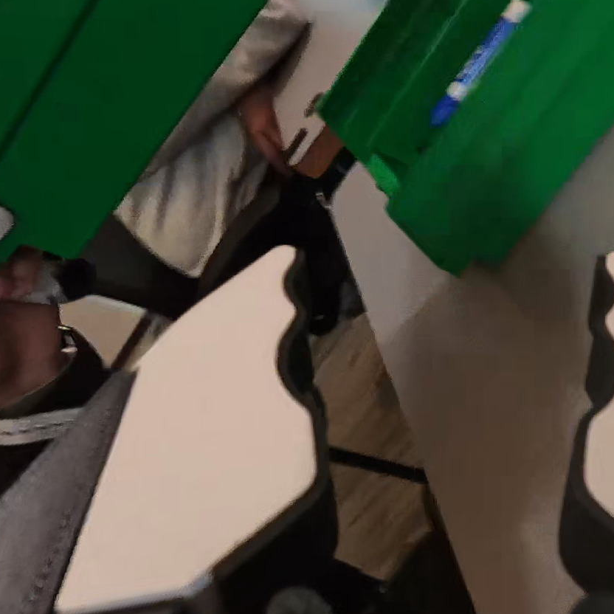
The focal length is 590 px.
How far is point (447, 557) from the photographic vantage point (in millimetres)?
426

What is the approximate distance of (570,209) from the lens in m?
0.340

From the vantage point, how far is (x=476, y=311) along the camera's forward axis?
383mm

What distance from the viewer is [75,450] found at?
0.088 metres

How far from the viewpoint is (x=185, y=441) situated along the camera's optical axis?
86mm

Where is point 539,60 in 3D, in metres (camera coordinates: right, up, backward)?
(0.125, 0.133, -0.295)

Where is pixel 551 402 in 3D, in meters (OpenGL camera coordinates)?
(0.133, -0.052, -0.301)

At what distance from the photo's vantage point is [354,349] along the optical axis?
193.2 centimetres

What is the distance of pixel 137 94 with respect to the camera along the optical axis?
27.4 cm

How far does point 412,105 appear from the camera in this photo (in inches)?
19.51

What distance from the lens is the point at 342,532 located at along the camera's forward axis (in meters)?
1.634

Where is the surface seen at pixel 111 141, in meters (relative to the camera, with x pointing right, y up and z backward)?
(-0.080, 0.074, -0.290)
